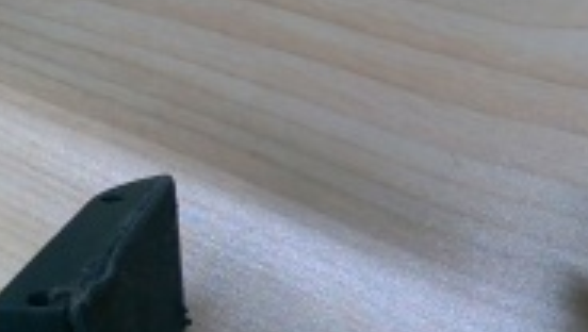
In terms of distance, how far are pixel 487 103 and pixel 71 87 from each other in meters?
0.076

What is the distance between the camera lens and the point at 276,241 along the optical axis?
11.3 centimetres

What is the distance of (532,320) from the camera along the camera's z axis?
103 mm

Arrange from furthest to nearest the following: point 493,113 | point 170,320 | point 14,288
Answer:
point 493,113
point 170,320
point 14,288

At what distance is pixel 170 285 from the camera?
3.59 inches

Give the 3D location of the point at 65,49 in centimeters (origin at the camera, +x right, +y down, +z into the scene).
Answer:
(-4.3, -2.2, 13.6)

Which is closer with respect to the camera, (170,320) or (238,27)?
(170,320)

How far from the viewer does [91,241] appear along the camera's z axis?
7.6cm

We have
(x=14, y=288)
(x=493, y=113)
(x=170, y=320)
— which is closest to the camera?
(x=14, y=288)

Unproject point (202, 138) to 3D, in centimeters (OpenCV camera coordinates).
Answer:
(-1.6, -0.5, 12.4)

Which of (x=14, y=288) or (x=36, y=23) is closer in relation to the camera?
(x=14, y=288)

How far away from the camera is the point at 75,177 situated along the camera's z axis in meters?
0.121

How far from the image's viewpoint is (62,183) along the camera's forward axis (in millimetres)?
121

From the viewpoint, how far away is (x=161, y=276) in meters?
0.086

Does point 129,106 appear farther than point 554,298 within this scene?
Yes

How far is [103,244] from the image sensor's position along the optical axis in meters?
0.075

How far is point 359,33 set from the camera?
0.134 m

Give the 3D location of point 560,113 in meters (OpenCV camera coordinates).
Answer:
(0.048, -0.009, 0.122)

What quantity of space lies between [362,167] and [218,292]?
0.105 ft

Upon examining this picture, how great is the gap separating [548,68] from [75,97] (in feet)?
0.285

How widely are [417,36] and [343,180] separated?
1.36 inches

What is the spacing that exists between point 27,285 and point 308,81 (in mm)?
72

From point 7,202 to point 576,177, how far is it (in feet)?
0.315
